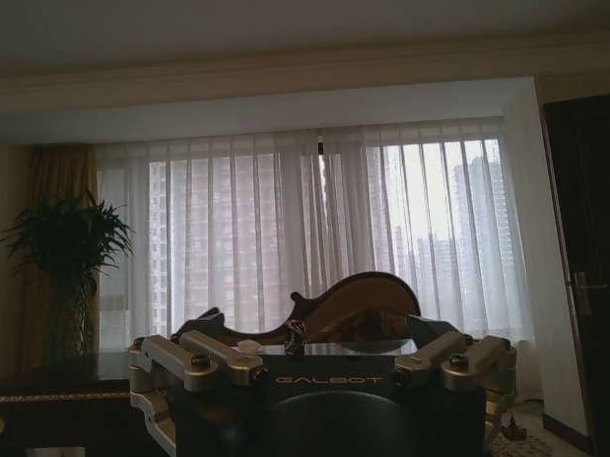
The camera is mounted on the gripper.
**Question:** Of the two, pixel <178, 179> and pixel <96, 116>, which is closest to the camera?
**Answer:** pixel <96, 116>

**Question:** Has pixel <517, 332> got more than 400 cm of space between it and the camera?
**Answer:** No.

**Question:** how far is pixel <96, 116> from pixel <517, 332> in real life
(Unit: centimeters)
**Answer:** 355

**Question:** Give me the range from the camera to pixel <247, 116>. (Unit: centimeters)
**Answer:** 283

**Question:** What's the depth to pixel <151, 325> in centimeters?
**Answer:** 316

